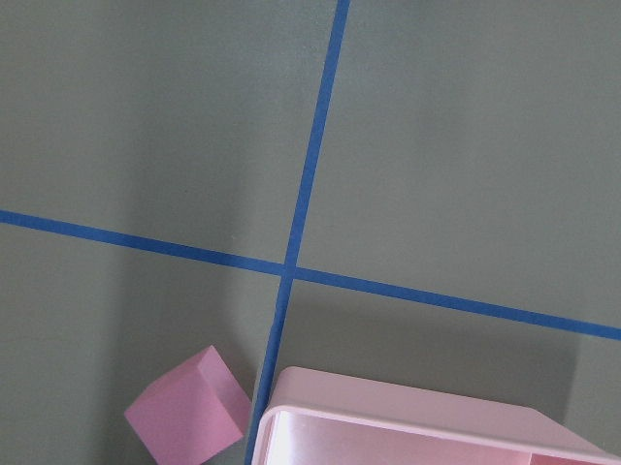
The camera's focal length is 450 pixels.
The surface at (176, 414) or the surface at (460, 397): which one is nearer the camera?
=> surface at (176, 414)
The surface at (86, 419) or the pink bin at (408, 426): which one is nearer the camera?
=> pink bin at (408, 426)
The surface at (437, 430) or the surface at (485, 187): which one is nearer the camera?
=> surface at (437, 430)
